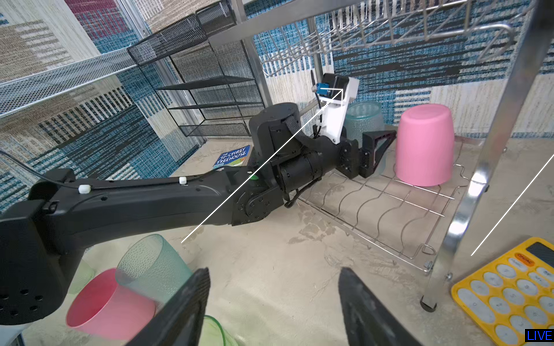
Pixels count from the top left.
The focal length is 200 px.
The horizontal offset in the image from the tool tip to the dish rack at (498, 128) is eighteen centimetres right.
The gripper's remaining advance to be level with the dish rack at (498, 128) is nine centimetres.
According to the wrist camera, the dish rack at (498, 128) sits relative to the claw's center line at five centimetres up.
